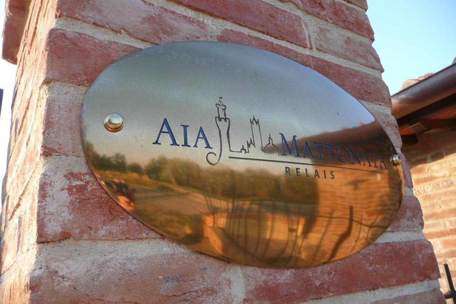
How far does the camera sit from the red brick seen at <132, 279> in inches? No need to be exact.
19
